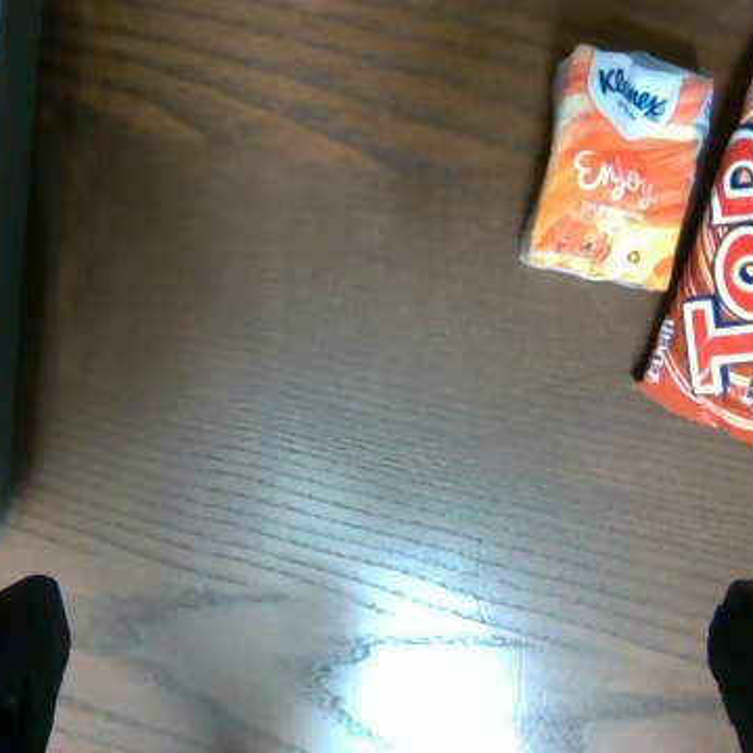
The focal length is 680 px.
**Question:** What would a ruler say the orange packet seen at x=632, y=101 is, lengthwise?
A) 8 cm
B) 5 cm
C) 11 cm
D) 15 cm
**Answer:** A

